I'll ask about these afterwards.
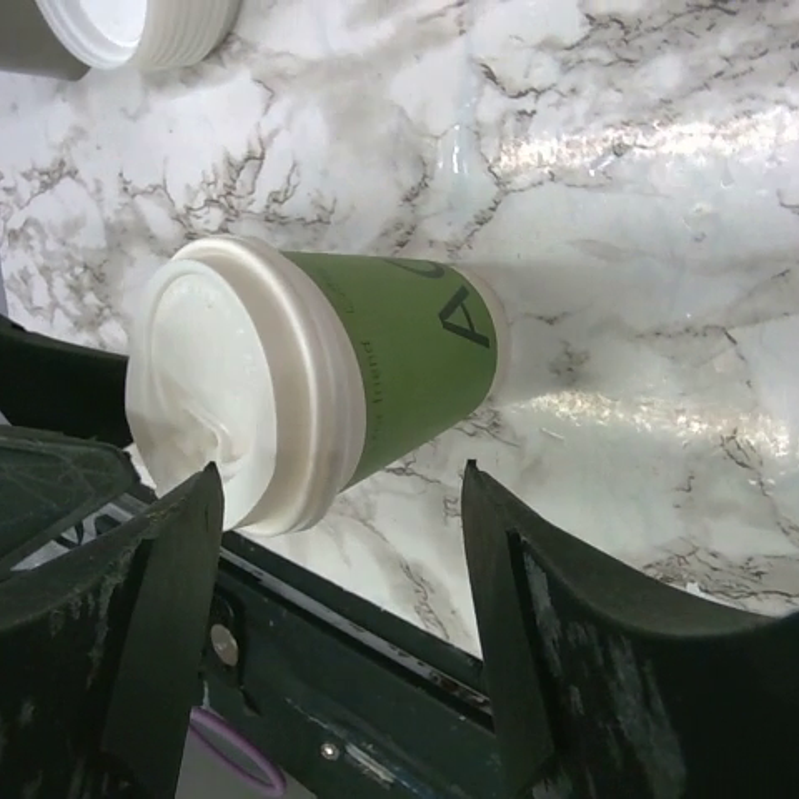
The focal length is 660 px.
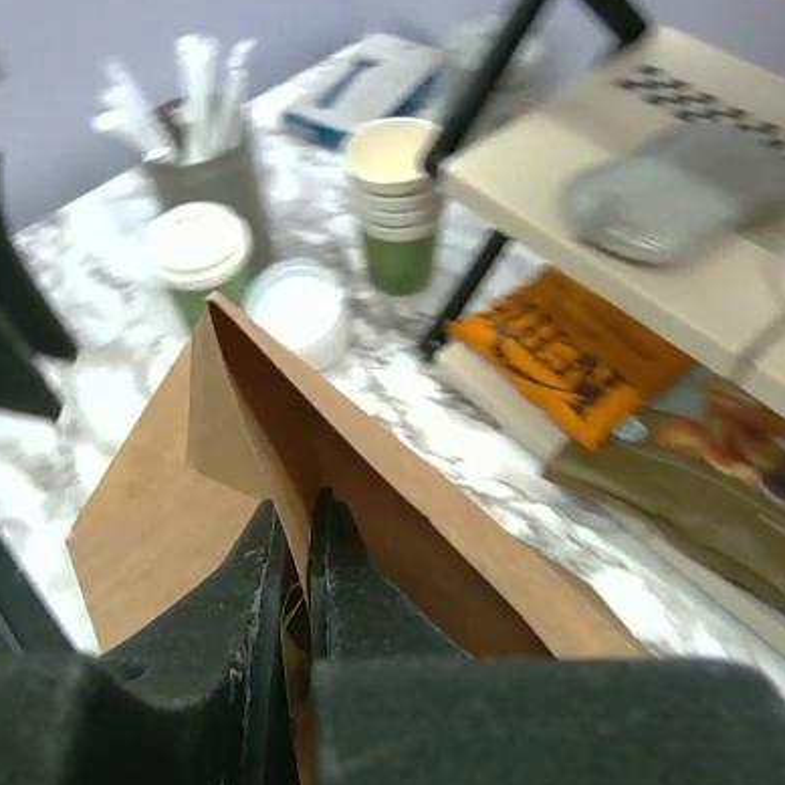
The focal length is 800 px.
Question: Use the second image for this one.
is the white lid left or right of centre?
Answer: Left.

